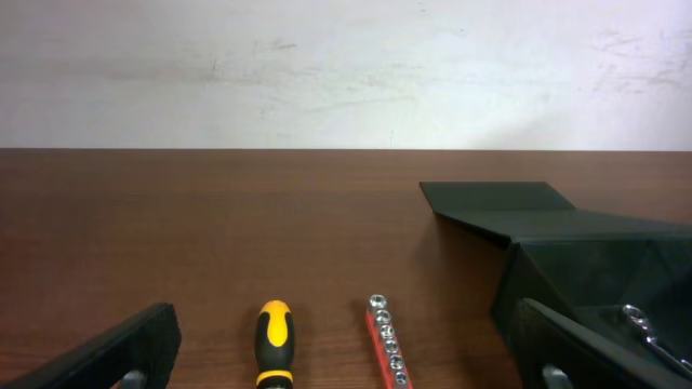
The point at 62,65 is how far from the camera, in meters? 0.510 m.
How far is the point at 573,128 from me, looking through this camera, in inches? 25.4 in.
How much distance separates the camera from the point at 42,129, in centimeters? 55.3 cm.
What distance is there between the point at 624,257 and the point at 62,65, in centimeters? 73.1 cm.
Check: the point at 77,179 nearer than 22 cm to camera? No.
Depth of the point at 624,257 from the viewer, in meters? 0.295 m.
